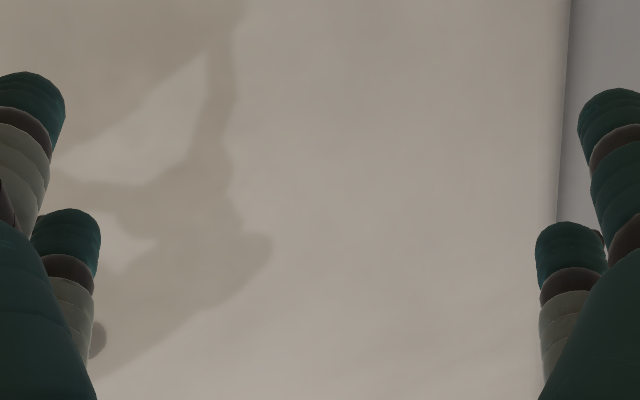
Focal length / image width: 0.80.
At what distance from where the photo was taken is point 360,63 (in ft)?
1.658

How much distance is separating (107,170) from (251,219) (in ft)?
0.522

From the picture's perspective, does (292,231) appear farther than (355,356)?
No

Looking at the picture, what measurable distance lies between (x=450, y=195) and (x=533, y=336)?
0.480 meters

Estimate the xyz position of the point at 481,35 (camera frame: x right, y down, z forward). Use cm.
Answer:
(17.1, -17.4, 54.3)

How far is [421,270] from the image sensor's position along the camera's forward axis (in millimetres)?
731

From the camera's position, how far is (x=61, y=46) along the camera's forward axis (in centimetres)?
39.6

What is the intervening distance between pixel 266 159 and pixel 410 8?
0.203m

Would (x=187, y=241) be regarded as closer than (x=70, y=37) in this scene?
No

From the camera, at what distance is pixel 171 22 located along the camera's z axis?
0.417 m

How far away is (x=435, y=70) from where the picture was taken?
0.545 meters

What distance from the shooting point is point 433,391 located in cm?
95.2

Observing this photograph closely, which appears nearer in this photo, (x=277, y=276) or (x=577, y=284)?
(x=577, y=284)

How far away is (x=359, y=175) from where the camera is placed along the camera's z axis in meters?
0.586

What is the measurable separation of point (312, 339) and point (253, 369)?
9.1 cm

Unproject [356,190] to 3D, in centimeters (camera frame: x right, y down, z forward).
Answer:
(4.2, -1.1, 59.8)

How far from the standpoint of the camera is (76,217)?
0.132 m

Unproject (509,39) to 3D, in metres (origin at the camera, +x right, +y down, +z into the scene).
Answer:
(0.207, -0.175, 0.560)

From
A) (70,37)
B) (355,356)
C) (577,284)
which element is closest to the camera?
(577,284)

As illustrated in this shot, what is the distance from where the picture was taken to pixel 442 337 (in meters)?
0.857

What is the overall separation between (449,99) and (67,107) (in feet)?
1.266

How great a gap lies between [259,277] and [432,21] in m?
0.344

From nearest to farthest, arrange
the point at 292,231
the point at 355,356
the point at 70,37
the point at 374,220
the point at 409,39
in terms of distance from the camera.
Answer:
the point at 70,37 → the point at 409,39 → the point at 292,231 → the point at 374,220 → the point at 355,356
